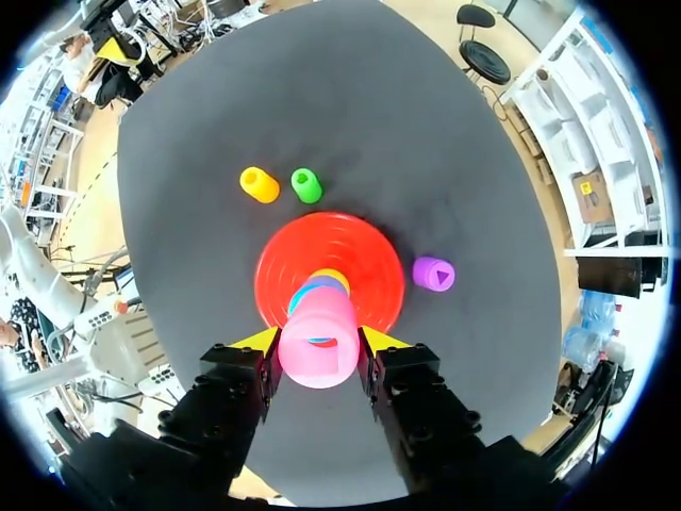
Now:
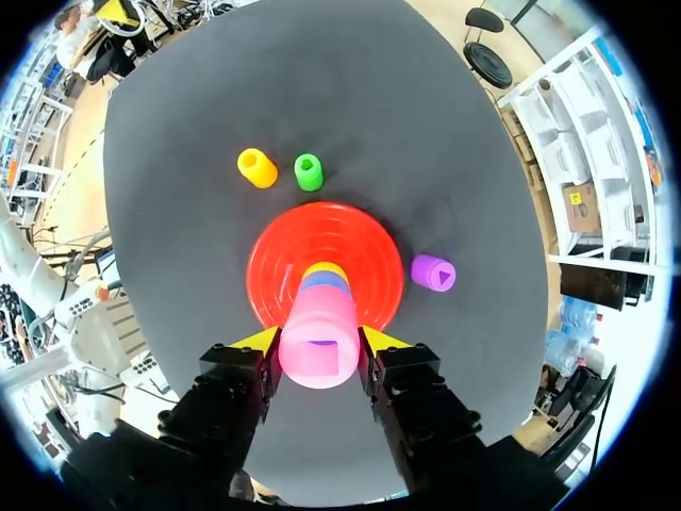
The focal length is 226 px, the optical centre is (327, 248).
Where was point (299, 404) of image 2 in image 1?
[309, 408]
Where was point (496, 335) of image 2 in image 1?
[504, 334]
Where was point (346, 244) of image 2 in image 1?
[346, 251]
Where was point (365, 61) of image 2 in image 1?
[356, 72]
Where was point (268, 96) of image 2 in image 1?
[266, 114]
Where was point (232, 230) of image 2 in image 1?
[240, 243]
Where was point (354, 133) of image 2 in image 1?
[350, 144]
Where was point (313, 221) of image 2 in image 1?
[313, 231]
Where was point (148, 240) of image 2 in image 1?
[161, 255]
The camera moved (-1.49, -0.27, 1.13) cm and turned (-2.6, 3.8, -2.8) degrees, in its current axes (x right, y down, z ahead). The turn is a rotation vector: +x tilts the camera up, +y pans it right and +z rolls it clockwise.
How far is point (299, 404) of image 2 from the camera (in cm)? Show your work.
Match in image 1: (309, 408)
Lens distortion: too large to triangulate
Depth by eye ~ 25.7 cm
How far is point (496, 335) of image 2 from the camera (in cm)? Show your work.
Match in image 1: (504, 334)
Lens distortion: too large to triangulate
Depth by eye ~ 25.7 cm
